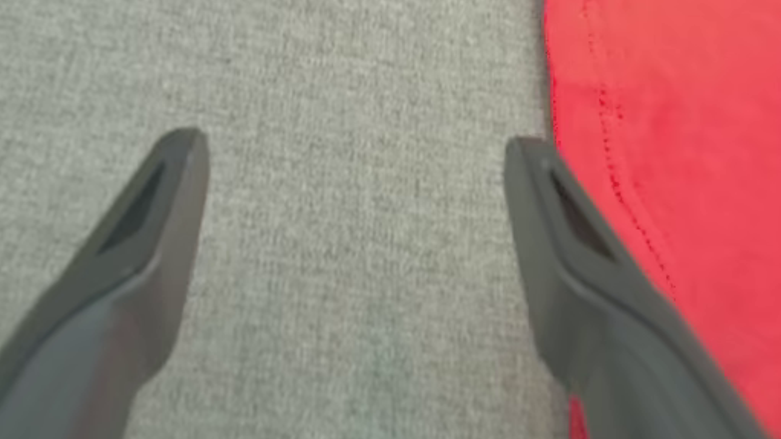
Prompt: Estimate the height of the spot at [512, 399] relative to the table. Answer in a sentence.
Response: The spot at [512, 399] is 0.0 centimetres above the table.

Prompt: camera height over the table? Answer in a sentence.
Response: The camera is 13.0 centimetres above the table.

